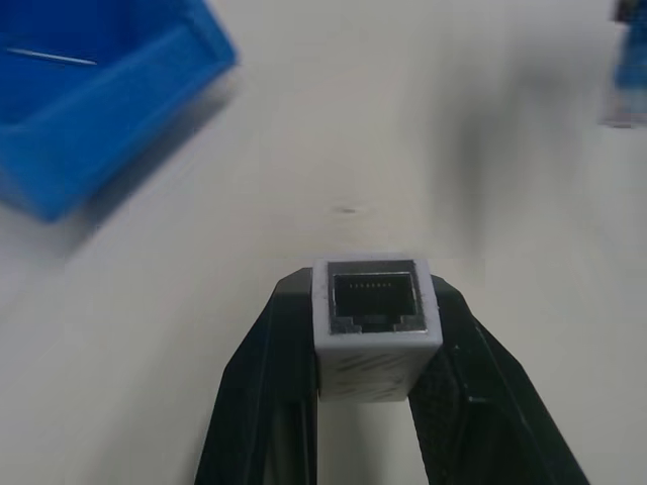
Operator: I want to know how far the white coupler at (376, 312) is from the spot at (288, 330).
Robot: About 1.6 cm.
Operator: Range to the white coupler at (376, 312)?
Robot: About 7.0 cm.
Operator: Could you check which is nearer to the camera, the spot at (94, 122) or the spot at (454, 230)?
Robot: The spot at (94, 122).
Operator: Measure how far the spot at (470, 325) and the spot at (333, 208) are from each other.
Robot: About 10.8 cm.
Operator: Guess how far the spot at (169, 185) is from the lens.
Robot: About 17.3 cm.
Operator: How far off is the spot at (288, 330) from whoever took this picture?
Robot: About 6.8 cm.
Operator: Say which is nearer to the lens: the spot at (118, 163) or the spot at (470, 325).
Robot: The spot at (470, 325).
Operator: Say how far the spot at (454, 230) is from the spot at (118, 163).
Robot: About 13.8 cm.
